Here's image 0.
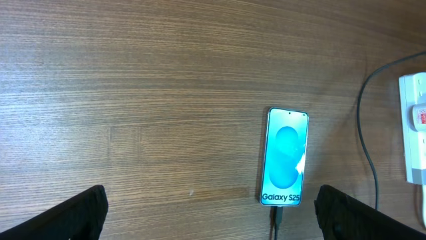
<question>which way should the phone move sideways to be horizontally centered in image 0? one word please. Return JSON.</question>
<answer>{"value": "left"}</answer>
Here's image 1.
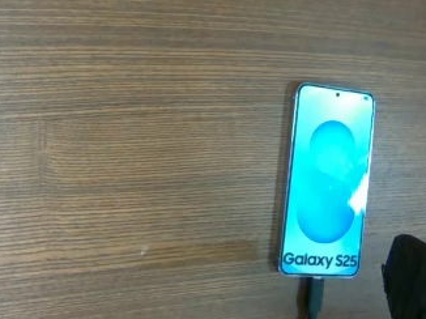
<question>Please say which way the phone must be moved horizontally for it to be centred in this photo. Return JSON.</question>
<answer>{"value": "left"}</answer>
